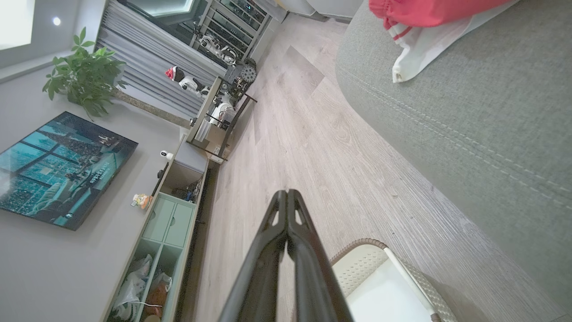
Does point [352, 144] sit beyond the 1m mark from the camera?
Nope.
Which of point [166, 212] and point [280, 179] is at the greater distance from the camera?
Point [166, 212].
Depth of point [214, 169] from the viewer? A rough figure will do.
~2.8m.
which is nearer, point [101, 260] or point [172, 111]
Point [101, 260].
